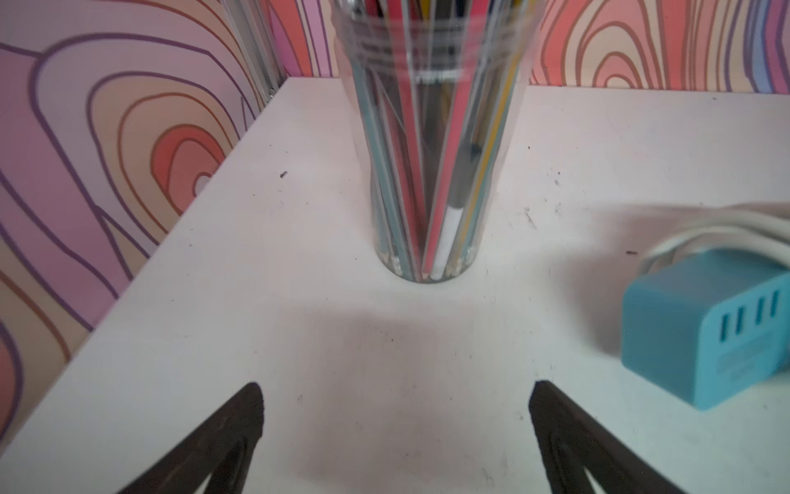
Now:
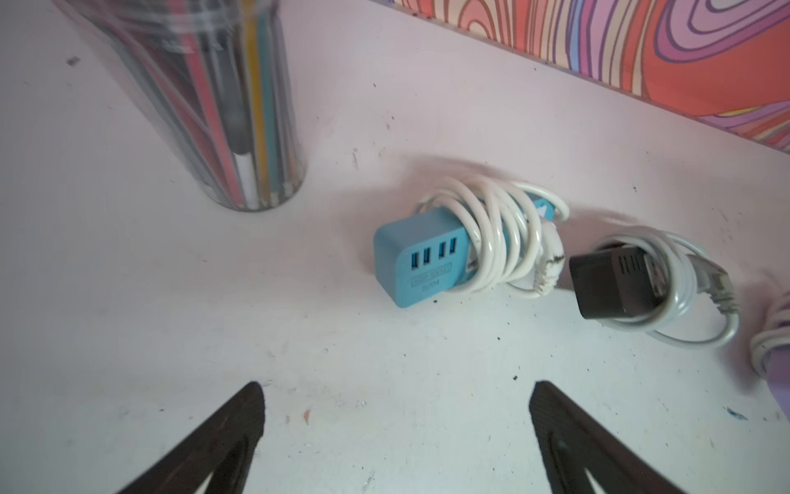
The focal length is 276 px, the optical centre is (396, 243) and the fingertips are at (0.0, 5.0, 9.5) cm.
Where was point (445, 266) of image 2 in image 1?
[763, 338]
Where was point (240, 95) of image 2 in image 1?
[476, 136]
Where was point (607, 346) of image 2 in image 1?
out of view
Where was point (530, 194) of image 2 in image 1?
out of view
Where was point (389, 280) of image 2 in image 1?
[680, 363]
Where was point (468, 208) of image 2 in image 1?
[785, 243]
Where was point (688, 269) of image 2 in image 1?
out of view
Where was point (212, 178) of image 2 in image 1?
[406, 243]
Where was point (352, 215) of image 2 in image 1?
[547, 281]
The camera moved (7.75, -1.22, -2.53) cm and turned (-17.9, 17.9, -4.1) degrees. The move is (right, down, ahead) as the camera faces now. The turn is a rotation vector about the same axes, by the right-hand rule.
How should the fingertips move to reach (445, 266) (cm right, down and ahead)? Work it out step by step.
Same point in image 1: (763, 338)
Lens distortion: small
Corrected for the turn = (763, 338) rotated by (17.9, -17.9, 4.1) degrees = (577, 251)
Disparity in x = 577 - 445 = 132 px
Pixels from centre = 577 - 396 = 181 px
Depth = (focal length * move right - pixels from centre * move ahead) / disparity = (276 * 7.75 - 181 * (-2.53)) / 132 = (2139 - (-457.93)) / 132 = 2596.93 / 132 = 19.7 cm
Right of the camera = (x - centre x) * depth / focal length = (445 - 396) * 19.7 / 276 = 3.5 cm
Down from the camera = (y - centre y) * depth / focal length = (266 - 243) * 19.7 / 276 = 1.6 cm
From the fingertips = (right, down, depth) - fingertips = (3.5, 1.6, 19.7) - (0.0, 5.0, 9.5) = (3.5, -3.4, 10.2) cm
Would the fingertips close on that exact spot? no
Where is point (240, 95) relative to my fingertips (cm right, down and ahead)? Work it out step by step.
Same point in image 1: (476, 136)
Lens distortion: small
Corrected for the turn = (476, 136) rotated by (17.9, -17.9, 4.1) degrees = (405, 32)
Disparity in x = 405 - 240 = 165 px
Pixels from centre = 405 - 396 = 9 px
Depth = (focal length * move right - pixels from centre * move ahead) / disparity = (276 * 7.75 - 9 * (-2.53)) / 165 = (2139 - (-22.77)) / 165 = 2161.77 / 165 = 13.1 cm
Right of the camera: about -7.4 cm
Down from the camera: about -6.6 cm
From the fingertips = (right, down, depth) - fingertips = (-7.4, -6.6, 13.1) - (0.0, 5.0, 9.5) = (-7.4, -11.6, 3.6) cm
Would the fingertips close on that exact spot? no
